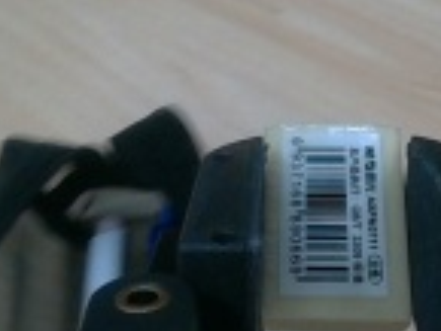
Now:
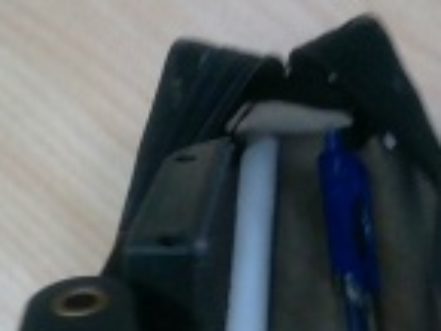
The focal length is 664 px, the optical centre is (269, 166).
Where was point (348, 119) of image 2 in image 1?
[164, 198]
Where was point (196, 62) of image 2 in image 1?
[22, 156]
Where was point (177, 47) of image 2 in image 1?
[7, 145]
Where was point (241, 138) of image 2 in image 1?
[84, 222]
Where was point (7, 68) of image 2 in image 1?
out of view
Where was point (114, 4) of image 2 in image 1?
out of view
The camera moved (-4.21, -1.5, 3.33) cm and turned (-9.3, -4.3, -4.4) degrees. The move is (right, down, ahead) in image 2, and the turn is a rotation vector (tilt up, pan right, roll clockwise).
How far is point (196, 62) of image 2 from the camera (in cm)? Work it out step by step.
Match in image 1: (22, 156)
Lens distortion: small
Without the rotation = (22, 156) rotated by (9.3, 4.3, 4.4) degrees = (79, 32)
Disparity in x = 79 − 196 = -117 px
Pixels from centre = 79 − 269 = -190 px
Depth = (focal length × move right − pixels from centre × move ahead) ÷ disparity = (664 × (-4.21) − (-190) × 3.33) ÷ (-117) = (-2795.44 − (-632.7)) ÷ (-117) = -2162.74 ÷ (-117) = 18.5 cm
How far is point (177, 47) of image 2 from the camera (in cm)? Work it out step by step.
Match in image 1: (7, 145)
Lens distortion: small
Without the rotation = (7, 145) rotated by (9.3, 4.3, 4.4) degrees = (65, 19)
Disparity in x = 65 − 177 = -112 px
Pixels from centre = 65 − 269 = -204 px
Depth = (focal length × move right − pixels from centre × move ahead) ÷ disparity = (664 × (-4.21) − (-204) × 3.33) ÷ (-112) = (-2795.44 − (-679.32)) ÷ (-112) = -2116.12 ÷ (-112) = 18.9 cm
